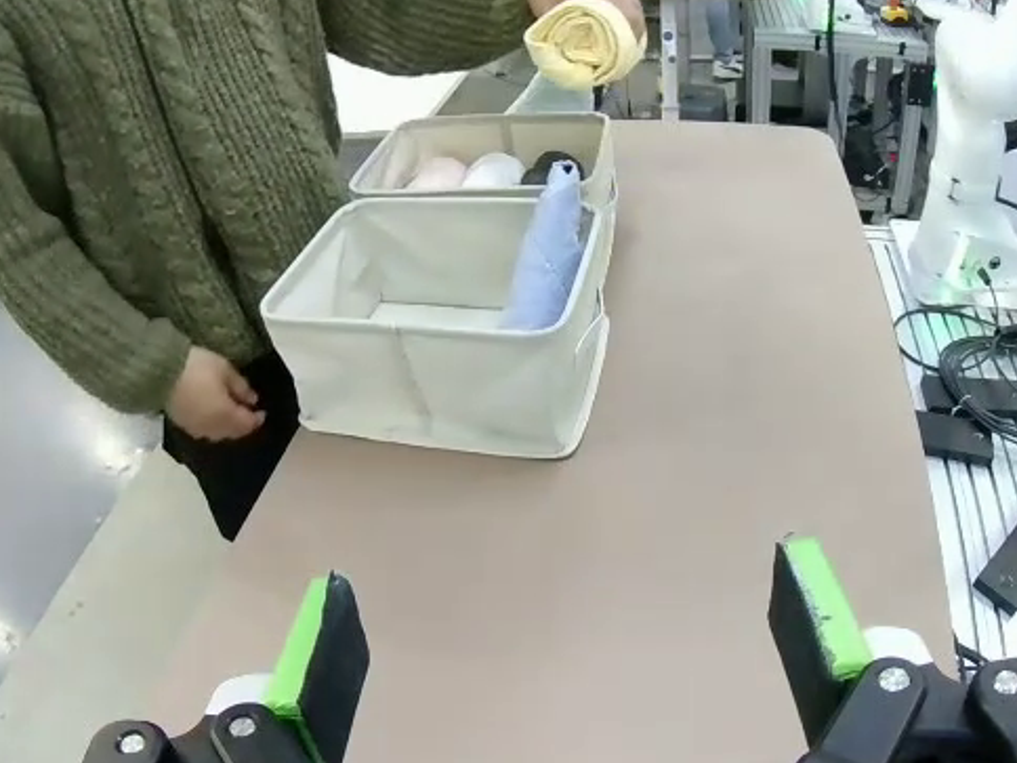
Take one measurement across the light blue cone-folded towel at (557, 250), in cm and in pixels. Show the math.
Physical size: about 5.5 cm
Edge pixels: (523, 239), (581, 259)
Size in the image = sqrt((581 - 523)^2 + (259 - 239)^2) = 61 px
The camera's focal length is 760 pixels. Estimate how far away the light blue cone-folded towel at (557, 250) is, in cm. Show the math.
Depth = focal length * physical size / size in the image = 760 * 5.5 / 61 = 68.5 cm
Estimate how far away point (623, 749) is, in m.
0.458
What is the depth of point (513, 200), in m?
0.765
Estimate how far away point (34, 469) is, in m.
2.089
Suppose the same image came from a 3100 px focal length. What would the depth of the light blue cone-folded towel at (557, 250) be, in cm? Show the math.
Depth = focal length * physical size / size in the image = 3100 * 5.5 / 61 = 279.5 cm
